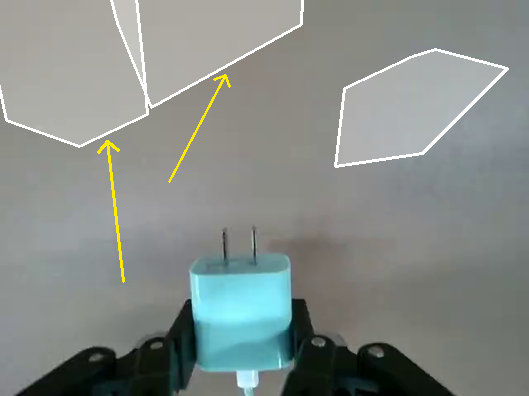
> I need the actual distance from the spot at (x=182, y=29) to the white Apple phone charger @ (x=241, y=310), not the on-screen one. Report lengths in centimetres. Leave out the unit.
17.8
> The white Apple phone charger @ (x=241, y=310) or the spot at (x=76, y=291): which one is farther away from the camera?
spot at (x=76, y=291)
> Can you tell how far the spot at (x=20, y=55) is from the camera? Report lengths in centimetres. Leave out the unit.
22.3
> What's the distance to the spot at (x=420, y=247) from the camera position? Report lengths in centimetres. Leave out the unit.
18.3
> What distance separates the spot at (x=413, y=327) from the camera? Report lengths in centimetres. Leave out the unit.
18.3
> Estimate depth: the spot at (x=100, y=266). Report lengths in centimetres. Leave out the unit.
21.3
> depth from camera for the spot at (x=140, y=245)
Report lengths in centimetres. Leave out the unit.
20.9
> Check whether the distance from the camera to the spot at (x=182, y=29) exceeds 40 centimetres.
Nope.
